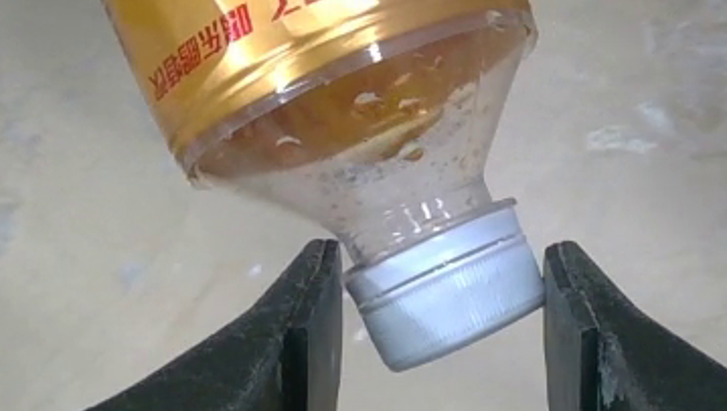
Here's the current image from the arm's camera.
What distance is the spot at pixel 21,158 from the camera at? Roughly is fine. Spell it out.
twenty-two inches
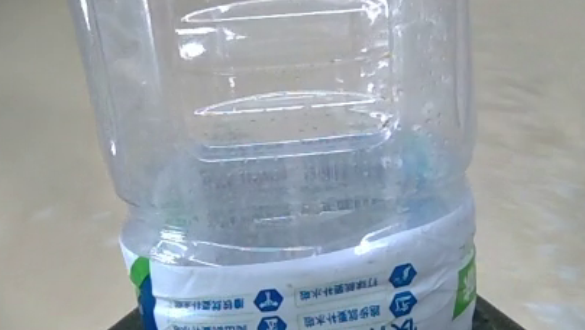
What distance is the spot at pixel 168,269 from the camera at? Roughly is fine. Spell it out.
four inches
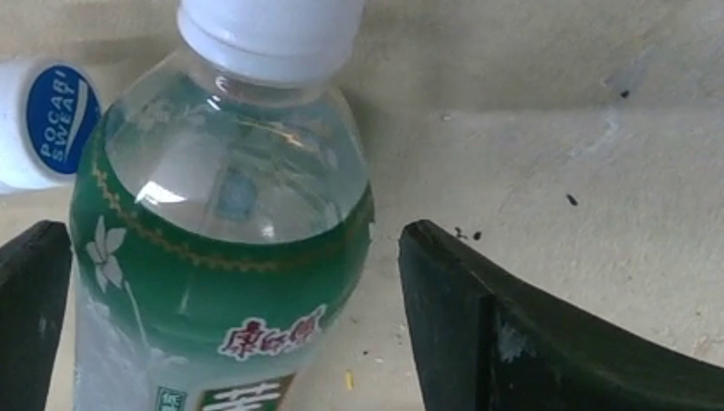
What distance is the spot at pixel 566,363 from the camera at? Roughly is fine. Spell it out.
three inches
